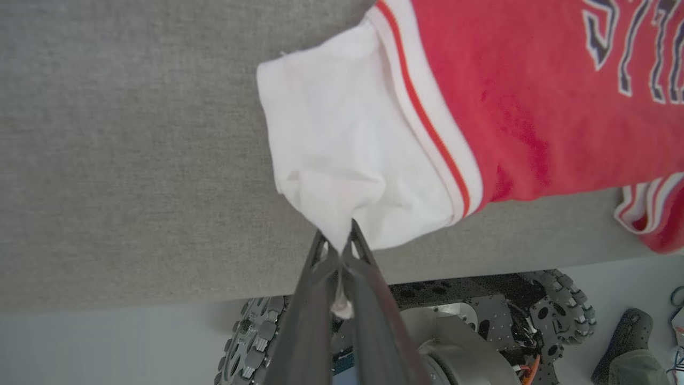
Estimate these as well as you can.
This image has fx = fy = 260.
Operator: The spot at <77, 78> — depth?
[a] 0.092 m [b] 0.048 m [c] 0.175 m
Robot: a
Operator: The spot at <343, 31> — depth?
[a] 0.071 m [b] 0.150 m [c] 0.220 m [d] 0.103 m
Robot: d
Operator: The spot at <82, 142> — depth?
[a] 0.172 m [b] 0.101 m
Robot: b
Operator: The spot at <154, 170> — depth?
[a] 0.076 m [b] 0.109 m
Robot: b
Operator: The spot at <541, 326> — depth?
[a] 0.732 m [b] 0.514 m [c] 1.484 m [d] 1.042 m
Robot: b
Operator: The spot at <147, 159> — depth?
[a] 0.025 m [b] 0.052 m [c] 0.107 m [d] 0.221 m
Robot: c
